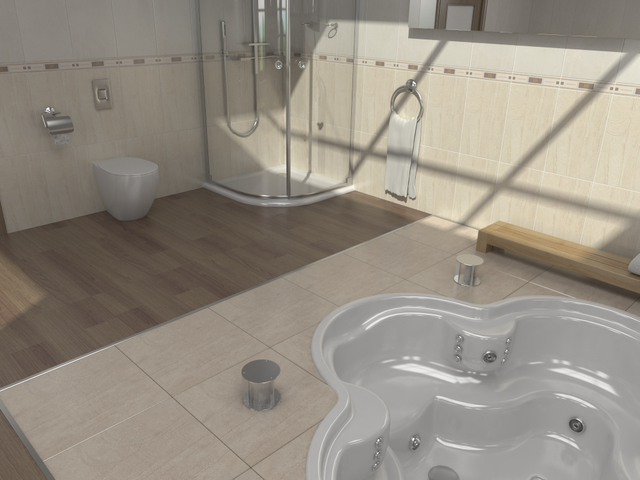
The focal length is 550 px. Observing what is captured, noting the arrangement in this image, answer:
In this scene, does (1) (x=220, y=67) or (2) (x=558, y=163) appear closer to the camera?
(2) (x=558, y=163)

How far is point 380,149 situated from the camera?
4.34 m

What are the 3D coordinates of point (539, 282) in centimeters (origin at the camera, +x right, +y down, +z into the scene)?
(125, 24, 316)

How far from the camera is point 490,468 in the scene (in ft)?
8.89

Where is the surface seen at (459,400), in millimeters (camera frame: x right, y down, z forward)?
(703, 810, 2802)

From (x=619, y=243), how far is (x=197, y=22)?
328 cm

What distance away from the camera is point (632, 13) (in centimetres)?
282

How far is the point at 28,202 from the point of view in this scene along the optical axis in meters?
3.70

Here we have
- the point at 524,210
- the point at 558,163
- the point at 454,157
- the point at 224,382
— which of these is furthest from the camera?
the point at 454,157

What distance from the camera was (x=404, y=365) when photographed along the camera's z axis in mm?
2997

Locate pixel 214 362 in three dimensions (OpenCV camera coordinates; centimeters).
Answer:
(-46, 53, 240)

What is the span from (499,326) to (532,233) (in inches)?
36.3

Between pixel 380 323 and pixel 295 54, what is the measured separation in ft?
6.73

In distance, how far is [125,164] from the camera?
386 cm

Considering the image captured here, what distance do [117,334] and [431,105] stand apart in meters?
2.59

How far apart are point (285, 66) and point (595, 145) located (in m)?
2.08

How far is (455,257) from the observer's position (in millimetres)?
3453

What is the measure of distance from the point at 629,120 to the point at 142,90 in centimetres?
318

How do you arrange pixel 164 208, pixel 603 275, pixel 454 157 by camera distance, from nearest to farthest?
pixel 603 275 < pixel 454 157 < pixel 164 208

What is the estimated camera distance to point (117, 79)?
388cm

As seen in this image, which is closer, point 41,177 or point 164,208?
point 41,177

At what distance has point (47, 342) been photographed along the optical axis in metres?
2.52

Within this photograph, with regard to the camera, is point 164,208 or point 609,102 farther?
point 164,208
